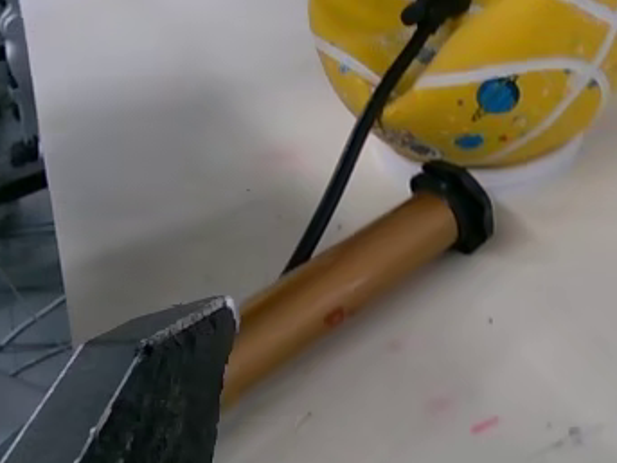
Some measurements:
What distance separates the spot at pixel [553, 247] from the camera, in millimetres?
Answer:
313mm
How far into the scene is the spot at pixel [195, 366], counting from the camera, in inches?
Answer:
3.5in
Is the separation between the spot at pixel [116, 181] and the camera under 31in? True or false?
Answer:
true
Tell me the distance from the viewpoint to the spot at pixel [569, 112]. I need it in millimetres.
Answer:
310mm
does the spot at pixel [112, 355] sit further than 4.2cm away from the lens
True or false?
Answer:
true
